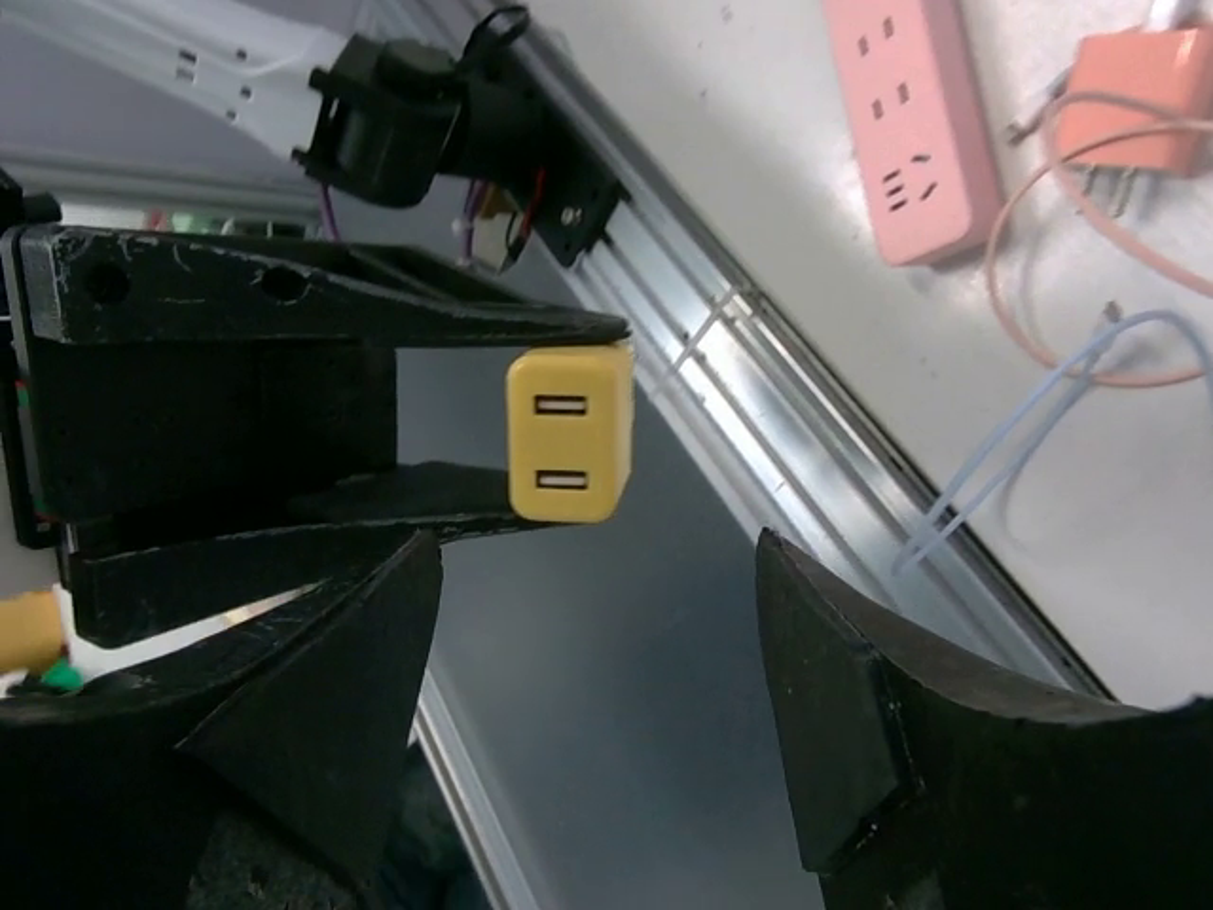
If the rule is 'grab the pink power strip @ (929, 171) unless it is closer to the camera than the yellow plug @ (571, 402)', should the pink power strip @ (929, 171) be grabbed?

yes

Poking the pink power strip @ (929, 171) so it drifts away from the yellow plug @ (571, 402): left or right side, as the camera sees it?

left

For someone standing opposite the camera and facing it, is the pink power strip @ (929, 171) to their right or left of the yellow plug @ (571, 402)?

left

